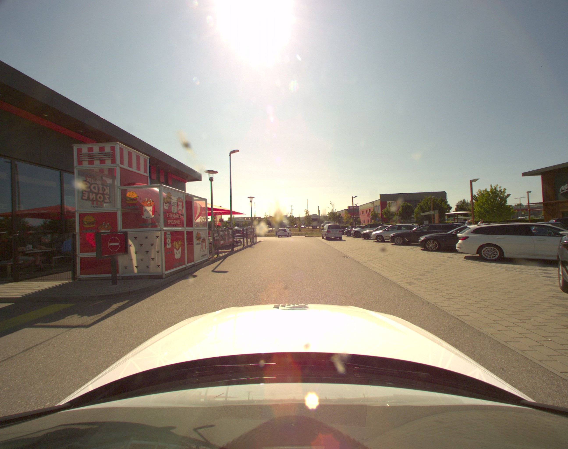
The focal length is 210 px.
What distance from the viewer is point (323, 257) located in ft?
33.4

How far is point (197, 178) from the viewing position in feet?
64.2

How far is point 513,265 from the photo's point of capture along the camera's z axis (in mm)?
7232

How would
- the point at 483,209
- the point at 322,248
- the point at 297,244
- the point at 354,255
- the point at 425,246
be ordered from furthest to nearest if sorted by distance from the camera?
the point at 483,209
the point at 297,244
the point at 322,248
the point at 425,246
the point at 354,255

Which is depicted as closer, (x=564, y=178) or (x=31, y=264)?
(x=31, y=264)

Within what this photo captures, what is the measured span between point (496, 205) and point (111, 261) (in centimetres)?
2989

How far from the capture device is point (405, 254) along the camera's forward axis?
412 inches

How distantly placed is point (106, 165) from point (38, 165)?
230 inches

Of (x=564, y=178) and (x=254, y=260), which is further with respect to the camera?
(x=564, y=178)

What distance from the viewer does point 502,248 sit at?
313 inches

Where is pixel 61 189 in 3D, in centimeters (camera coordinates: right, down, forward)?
(-1002, -145, 940)

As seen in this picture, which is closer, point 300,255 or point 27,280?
point 27,280

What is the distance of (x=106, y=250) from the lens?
233 inches

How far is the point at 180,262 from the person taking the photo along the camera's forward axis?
6.70 m

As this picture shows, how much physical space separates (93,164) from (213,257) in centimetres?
512

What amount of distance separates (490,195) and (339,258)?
2252cm

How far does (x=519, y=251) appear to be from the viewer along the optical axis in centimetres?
771

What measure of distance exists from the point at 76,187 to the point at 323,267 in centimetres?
786

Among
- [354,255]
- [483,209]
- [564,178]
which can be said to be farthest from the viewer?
[564,178]

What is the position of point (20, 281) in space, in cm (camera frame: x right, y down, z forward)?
(-745, 160, 591)

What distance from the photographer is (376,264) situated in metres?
8.31

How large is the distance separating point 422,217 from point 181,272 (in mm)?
44198

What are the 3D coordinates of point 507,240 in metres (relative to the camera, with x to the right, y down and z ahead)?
(8.16, 0.62, 7.91)
